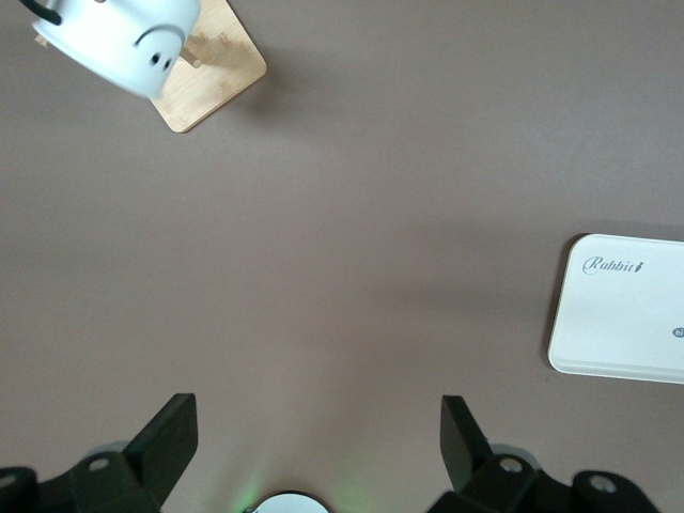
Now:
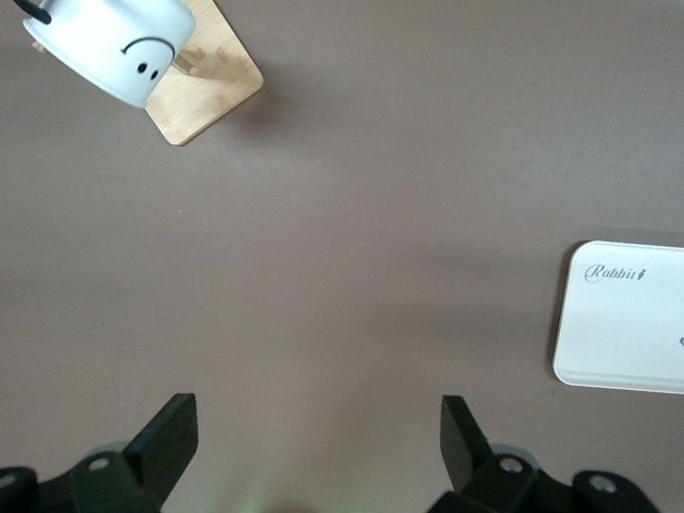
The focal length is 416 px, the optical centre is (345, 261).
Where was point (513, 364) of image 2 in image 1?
[509, 352]
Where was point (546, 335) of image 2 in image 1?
[543, 324]
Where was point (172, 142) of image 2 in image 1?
[175, 130]
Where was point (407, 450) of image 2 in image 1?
[404, 432]
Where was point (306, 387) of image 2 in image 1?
[307, 371]
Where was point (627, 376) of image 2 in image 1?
[620, 365]
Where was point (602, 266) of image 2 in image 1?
[600, 259]
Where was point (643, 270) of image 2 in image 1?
[641, 263]
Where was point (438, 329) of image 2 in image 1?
[437, 317]
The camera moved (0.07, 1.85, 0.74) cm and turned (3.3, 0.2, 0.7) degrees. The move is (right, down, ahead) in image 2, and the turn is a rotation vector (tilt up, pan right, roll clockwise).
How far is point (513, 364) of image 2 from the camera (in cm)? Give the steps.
Match in image 1: (509, 352)
Lens distortion: small
Corrected for the turn = (509, 352) rotated by (-3.3, -0.2, -0.7) degrees = (511, 375)
Disparity in y = 375 − 364 = 11 px
Pixels from centre = 375 − 261 = 114 px
Depth = (focal length × move down − pixels from centre × move ahead) / disparity = (416 × 1.85 − 114 × 0.74) / 11 = (769.6 − 84.36) / 11 = 685.24 / 11 = 62.3 cm
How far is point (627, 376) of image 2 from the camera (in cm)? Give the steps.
Match in image 1: (620, 365)
Lens distortion: small
Corrected for the turn = (620, 365) rotated by (-3.3, -0.2, -0.7) degrees = (624, 387)
Disparity in y = 387 − 376 = 11 px
Pixels from centre = 387 − 261 = 126 px
Depth = (focal length × move down − pixels from centre × move ahead) / disparity = (416 × 1.85 − 126 × 0.74) / 11 = (769.6 − 93.24) / 11 = 676.36 / 11 = 61.5 cm
